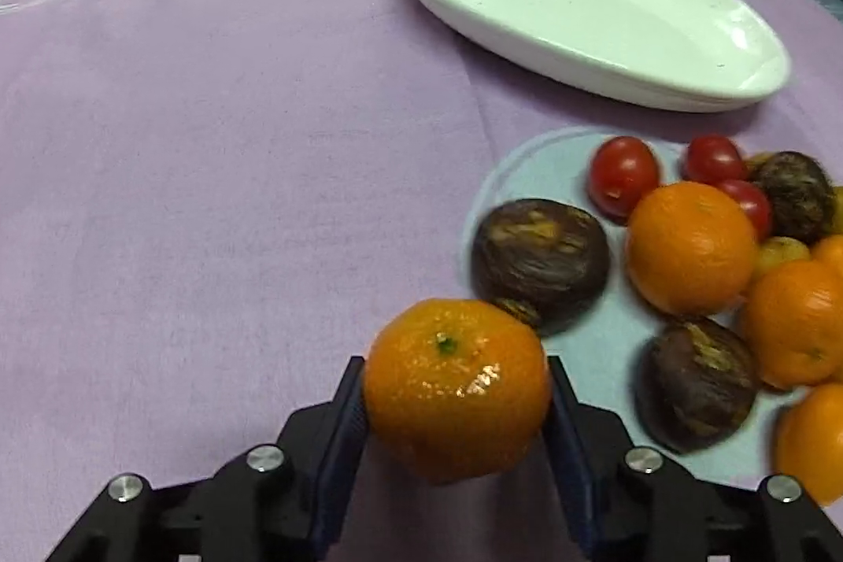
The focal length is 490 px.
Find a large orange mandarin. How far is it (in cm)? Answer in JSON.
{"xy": [454, 386], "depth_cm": 9.0}
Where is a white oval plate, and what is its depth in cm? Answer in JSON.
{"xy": [586, 5], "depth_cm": 27.6}
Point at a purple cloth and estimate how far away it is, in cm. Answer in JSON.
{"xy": [131, 233], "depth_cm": 14.5}
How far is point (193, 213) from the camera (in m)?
0.154
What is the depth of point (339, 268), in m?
0.149
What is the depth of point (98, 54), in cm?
20.6
